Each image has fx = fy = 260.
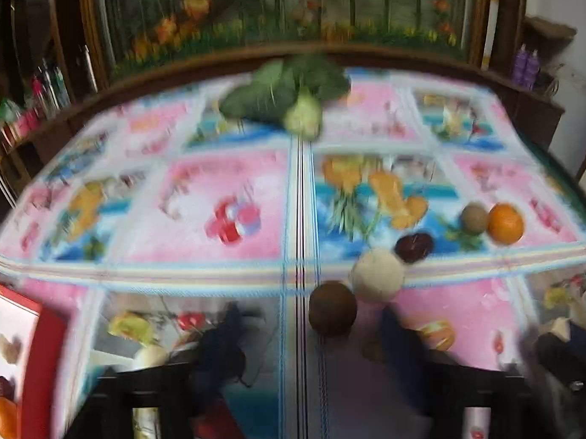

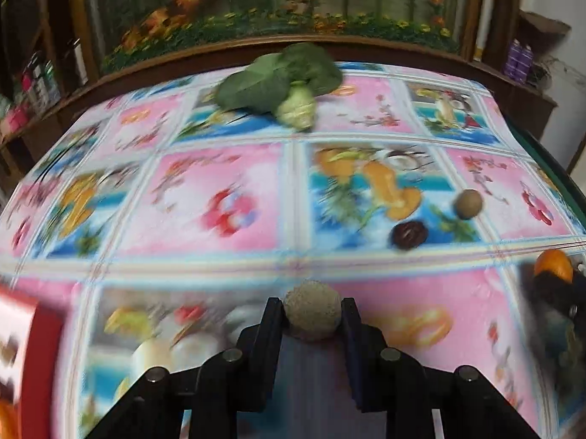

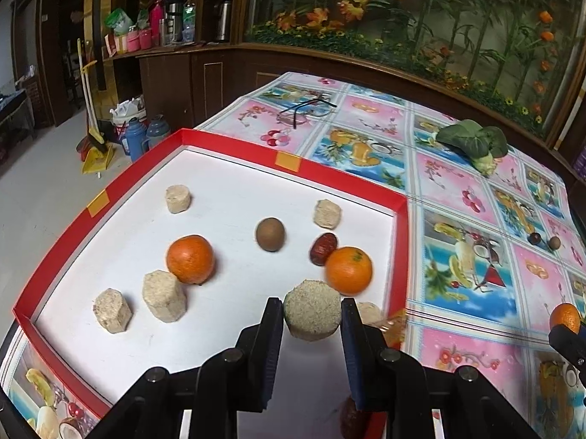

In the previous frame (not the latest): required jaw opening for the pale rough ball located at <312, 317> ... 1.0 inches
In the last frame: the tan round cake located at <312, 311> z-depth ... 4.5 inches
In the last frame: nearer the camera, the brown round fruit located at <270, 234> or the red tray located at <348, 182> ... the brown round fruit
